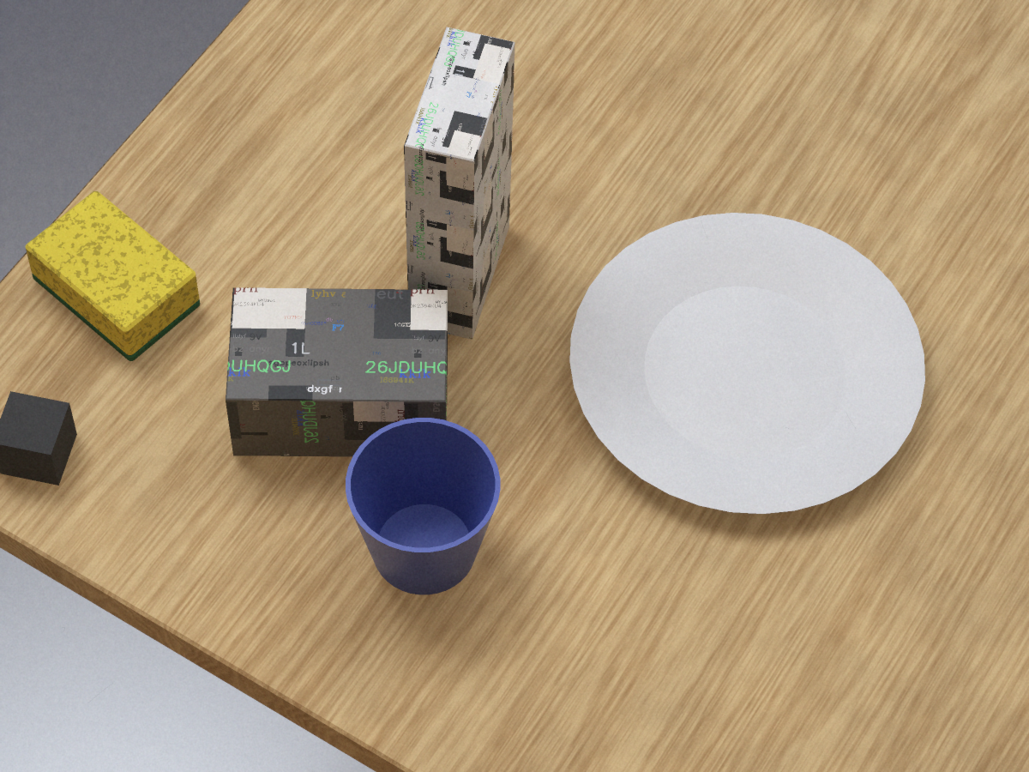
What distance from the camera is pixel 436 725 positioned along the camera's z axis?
1506 millimetres

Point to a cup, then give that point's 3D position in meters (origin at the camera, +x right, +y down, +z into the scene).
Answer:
(423, 501), at (-0.055, 0.070, 1.576)

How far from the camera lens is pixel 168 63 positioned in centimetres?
282.7

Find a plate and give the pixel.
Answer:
(747, 363)

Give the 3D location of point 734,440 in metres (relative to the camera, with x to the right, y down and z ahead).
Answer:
(0.135, 0.033, 1.606)

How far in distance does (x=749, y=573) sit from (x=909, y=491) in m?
0.115

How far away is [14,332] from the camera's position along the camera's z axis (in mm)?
1642

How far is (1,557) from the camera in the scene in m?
2.507

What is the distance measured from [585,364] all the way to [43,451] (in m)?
0.335

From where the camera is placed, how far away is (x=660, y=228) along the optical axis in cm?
167.1

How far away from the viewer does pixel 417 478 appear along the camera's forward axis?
61.39 inches

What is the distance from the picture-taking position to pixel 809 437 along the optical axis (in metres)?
1.608

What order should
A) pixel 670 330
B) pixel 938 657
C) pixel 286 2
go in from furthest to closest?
pixel 286 2
pixel 670 330
pixel 938 657

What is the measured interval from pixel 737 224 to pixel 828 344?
100mm

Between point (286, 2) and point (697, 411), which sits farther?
point (286, 2)

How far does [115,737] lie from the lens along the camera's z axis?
2.412m

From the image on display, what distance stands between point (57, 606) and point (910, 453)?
111.7cm

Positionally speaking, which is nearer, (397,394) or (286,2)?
(397,394)

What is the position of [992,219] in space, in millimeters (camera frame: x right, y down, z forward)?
(312, -109, 1703)
